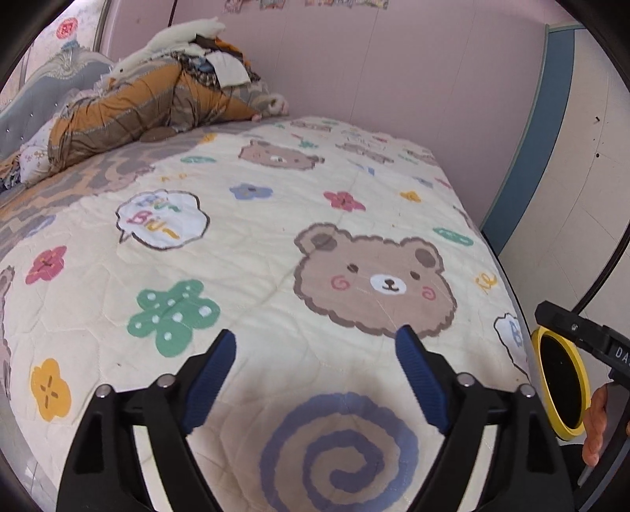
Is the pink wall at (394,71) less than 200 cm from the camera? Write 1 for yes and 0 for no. 1
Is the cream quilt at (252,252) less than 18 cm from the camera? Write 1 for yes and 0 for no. 0
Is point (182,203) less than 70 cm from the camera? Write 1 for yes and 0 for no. 1
